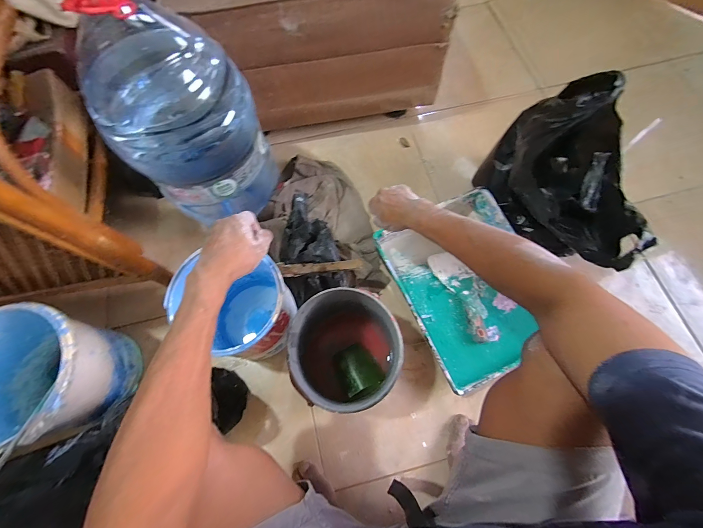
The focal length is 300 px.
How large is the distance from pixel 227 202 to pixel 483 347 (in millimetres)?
688

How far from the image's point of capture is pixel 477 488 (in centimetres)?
32.9

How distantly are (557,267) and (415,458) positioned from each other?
457 millimetres

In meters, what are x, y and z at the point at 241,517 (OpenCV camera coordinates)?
(-0.101, 0.234, 0.279)

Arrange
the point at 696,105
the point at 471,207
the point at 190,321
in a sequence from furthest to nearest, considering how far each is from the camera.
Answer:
the point at 696,105 > the point at 471,207 > the point at 190,321

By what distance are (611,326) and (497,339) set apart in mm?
391

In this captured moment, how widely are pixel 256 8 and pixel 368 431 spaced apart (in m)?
0.79

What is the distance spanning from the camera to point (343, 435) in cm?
57.3

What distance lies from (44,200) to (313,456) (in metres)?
0.56

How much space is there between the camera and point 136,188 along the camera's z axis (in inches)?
29.33

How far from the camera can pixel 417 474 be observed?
0.55 m

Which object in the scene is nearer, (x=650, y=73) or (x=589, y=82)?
(x=589, y=82)

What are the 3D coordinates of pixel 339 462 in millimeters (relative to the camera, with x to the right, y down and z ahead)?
(-23, 364, 556)

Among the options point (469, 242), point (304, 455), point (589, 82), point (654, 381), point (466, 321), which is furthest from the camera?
point (466, 321)

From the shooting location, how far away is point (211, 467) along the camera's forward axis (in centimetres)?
28.0

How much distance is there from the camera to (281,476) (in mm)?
337

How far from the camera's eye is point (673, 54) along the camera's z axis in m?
0.83

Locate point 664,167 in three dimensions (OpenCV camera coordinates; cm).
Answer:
(81.5, -25.2, 78.9)

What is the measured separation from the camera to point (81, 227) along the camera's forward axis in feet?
1.34

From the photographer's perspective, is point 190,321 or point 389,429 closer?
point 190,321

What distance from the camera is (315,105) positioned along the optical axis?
717 mm

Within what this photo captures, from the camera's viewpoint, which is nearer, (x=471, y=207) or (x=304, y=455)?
(x=304, y=455)

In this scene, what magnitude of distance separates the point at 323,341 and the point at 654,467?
2.264ft
